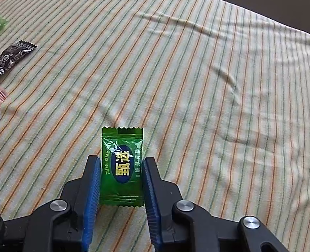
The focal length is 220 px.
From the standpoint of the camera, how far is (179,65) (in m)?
0.196

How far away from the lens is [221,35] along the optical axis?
0.738 ft

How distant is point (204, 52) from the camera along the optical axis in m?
0.208

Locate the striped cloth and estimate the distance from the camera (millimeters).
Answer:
(224, 80), 194 millimeters

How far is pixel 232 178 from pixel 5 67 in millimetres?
209

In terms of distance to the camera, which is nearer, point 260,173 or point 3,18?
point 260,173

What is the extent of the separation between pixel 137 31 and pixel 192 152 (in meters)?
0.135

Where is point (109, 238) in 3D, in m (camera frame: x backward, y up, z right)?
(-0.119, -0.068, -0.024)

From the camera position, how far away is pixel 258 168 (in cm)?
15.5

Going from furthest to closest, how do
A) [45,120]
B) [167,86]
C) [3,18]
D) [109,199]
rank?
[3,18], [167,86], [45,120], [109,199]

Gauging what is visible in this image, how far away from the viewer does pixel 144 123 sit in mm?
162

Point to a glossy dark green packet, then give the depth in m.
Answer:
(122, 165), 0.123 m

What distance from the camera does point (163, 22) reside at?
0.731 ft

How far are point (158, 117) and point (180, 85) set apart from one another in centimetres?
3.8

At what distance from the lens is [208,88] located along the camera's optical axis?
0.613 feet

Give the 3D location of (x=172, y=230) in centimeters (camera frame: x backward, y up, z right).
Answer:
(-7.6, -3.9, 0.8)

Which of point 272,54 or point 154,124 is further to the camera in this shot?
point 272,54

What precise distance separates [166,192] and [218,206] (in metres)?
0.062

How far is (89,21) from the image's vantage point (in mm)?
212
